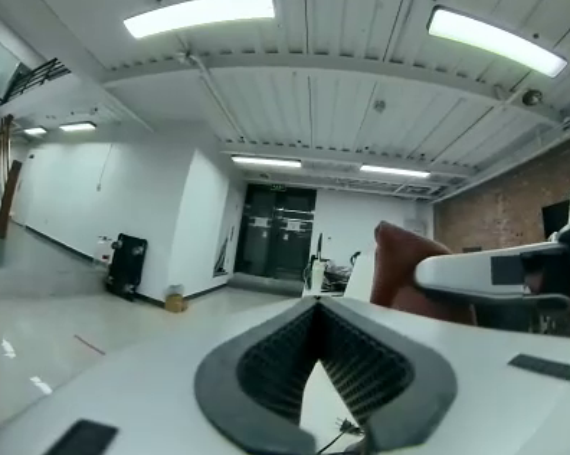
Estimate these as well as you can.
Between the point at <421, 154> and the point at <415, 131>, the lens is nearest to the point at <415, 131>.
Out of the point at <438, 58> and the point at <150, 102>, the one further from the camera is the point at <150, 102>.
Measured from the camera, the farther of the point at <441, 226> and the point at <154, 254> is the point at <441, 226>.
